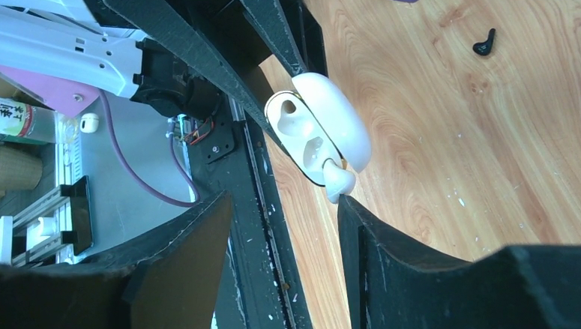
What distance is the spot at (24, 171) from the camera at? 277.7 cm
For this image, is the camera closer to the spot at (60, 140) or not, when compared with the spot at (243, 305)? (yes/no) no
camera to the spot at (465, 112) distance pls 33.8 cm
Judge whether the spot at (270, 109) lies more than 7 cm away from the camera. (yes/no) yes
